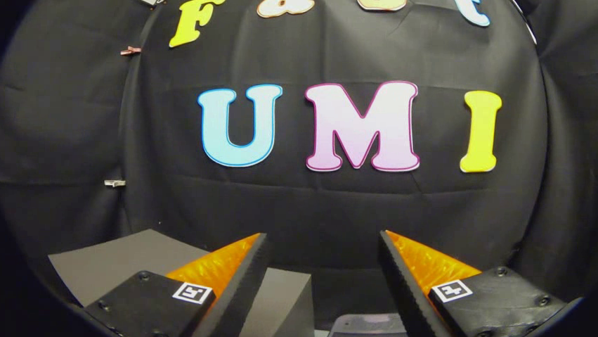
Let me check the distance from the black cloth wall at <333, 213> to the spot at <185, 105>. Best guess: 29.4 in.
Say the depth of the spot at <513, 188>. Its depth is about 22.0 in.
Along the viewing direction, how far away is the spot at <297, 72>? I'd say 27.4 in.
